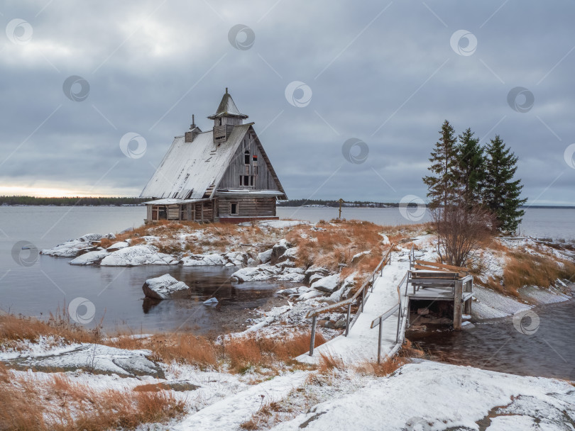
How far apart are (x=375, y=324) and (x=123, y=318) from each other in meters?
10.5

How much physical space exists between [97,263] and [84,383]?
26.1m

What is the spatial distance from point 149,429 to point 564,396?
770 centimetres

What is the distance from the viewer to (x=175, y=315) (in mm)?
16984

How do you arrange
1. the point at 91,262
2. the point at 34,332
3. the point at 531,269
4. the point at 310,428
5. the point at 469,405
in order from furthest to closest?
the point at 91,262 → the point at 531,269 → the point at 34,332 → the point at 469,405 → the point at 310,428

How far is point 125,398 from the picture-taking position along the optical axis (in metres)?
5.89

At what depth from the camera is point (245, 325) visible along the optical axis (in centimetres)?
1545

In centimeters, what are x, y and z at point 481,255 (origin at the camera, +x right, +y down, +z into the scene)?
(1116, 231, 2317)

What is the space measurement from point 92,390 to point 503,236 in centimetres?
3455

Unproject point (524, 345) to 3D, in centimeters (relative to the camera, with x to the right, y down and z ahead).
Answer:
(807, 443, 1370)

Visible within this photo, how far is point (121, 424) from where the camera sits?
541 cm

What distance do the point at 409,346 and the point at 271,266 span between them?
53.6 feet

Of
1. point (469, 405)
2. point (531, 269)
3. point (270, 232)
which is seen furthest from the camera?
point (270, 232)

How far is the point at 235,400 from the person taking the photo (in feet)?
21.8

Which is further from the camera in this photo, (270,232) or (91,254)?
(270,232)

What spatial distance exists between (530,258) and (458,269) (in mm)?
12504

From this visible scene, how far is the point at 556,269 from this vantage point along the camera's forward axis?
25.4 metres

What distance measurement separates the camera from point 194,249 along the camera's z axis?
33156mm

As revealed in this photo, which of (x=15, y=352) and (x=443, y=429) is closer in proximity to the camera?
(x=443, y=429)

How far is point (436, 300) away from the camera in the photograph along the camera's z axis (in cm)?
1712

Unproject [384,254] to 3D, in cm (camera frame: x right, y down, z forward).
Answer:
(594, 237, 2470)

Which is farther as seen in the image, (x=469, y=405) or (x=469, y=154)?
(x=469, y=154)

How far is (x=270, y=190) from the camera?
45969mm
